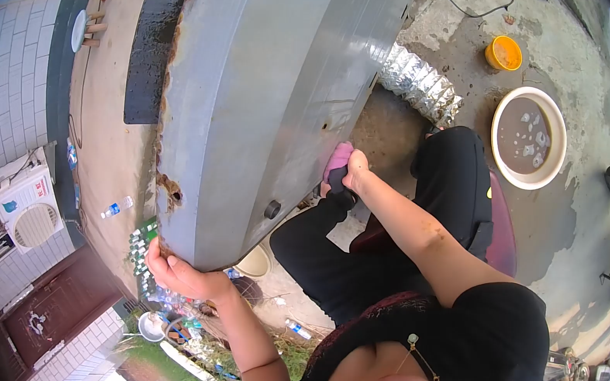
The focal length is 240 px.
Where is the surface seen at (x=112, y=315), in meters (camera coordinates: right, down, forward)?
(-2.769, 1.748, 2.228)

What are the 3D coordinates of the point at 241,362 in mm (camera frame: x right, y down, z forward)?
(-103, 279, 304)

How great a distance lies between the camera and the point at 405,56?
60.4 cm

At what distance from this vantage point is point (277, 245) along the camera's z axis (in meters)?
0.68

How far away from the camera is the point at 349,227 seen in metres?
1.06

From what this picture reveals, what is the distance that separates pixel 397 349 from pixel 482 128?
2.780 feet

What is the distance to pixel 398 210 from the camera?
0.39 metres

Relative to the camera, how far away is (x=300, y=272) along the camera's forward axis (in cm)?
61.5

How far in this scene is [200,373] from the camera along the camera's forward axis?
1795 millimetres

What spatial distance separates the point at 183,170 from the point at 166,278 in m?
0.15

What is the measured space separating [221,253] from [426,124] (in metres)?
0.81

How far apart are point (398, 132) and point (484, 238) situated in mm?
567

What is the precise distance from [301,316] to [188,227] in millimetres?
1536

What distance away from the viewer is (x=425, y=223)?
0.35 meters

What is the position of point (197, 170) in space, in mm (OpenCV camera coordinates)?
(-82, -16, 170)

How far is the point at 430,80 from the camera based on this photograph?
0.60 m

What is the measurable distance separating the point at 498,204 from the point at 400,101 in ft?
1.72

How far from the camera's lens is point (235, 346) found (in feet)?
0.98
